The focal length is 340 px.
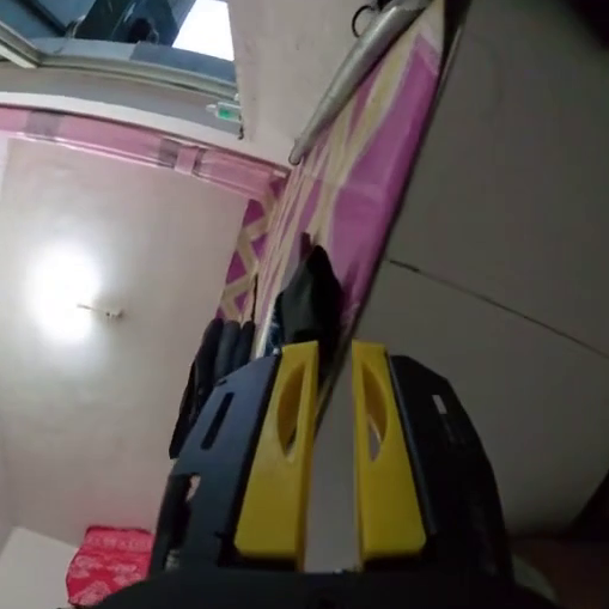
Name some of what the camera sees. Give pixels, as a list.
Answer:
- pink-patterned cover (357,170)

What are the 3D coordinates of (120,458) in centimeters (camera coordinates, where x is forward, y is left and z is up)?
(258.2, 169.6, -132.6)

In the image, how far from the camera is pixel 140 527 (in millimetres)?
2791

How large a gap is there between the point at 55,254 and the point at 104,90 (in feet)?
4.537

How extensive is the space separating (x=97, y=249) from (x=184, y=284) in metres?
0.716

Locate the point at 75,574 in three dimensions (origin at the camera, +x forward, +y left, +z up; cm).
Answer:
(214.4, 232.1, -248.5)

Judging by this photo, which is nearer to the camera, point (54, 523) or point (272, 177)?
point (272, 177)

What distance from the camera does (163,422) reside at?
2.529 m

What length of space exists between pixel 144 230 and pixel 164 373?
1.067 meters

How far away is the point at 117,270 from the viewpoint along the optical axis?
224.7 centimetres

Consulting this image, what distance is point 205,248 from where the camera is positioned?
2274 millimetres

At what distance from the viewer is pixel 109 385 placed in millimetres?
2426

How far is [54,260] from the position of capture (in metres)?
2.171

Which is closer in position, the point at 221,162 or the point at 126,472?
the point at 221,162

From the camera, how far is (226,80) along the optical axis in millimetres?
1325

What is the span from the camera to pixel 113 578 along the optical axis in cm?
224.1

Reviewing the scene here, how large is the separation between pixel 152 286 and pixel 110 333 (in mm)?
511
